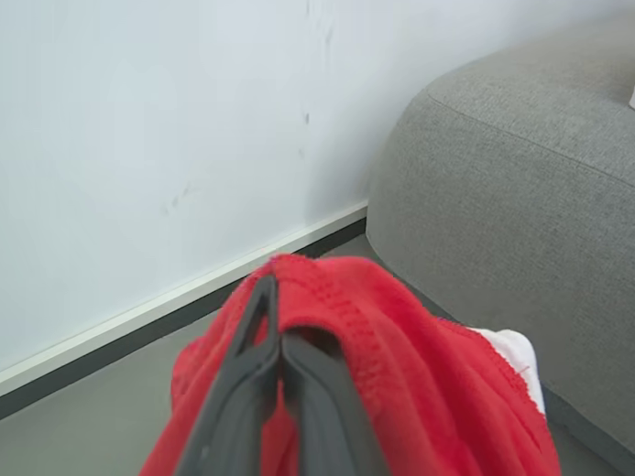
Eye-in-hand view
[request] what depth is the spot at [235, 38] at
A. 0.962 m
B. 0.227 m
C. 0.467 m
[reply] C
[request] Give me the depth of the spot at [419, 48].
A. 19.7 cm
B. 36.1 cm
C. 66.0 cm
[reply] C
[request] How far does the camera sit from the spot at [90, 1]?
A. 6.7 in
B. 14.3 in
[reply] B
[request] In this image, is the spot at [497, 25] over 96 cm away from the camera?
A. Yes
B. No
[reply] B
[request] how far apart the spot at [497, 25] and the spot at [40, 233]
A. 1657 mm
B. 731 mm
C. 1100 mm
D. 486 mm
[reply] B
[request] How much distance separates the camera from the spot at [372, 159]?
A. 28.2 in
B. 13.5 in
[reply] A
